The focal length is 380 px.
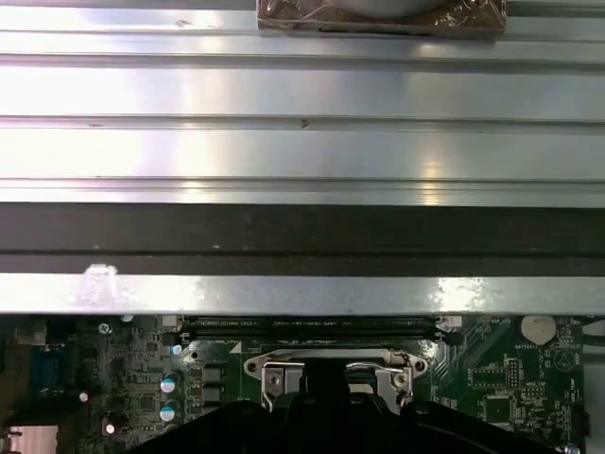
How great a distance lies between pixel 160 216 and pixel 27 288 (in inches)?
0.99

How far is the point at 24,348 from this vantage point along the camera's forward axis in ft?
0.614

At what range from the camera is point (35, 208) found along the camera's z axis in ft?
0.203

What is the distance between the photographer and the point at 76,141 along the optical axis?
0.237m

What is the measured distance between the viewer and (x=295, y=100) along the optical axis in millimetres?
243

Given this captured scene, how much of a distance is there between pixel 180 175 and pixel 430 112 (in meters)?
0.168

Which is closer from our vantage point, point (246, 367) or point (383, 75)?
point (246, 367)

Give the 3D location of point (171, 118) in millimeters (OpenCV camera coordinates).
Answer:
(-83, -72, 240)

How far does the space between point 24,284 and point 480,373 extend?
0.223 meters

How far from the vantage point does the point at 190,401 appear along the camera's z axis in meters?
0.206

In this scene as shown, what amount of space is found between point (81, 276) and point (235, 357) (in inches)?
6.26

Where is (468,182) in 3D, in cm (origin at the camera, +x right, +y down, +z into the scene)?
(11.1, -3.2, 24.7)

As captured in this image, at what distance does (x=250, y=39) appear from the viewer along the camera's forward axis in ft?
0.790

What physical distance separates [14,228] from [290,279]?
4.6 cm

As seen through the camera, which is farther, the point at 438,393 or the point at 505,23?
the point at 505,23

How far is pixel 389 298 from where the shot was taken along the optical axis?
0.212 feet

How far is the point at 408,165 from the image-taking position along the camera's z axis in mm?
246

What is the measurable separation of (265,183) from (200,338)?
10.3 centimetres

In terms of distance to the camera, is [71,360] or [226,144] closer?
[71,360]

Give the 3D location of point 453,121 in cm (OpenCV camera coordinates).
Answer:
(10.1, -7.2, 24.7)

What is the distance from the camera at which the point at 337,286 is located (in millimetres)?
64
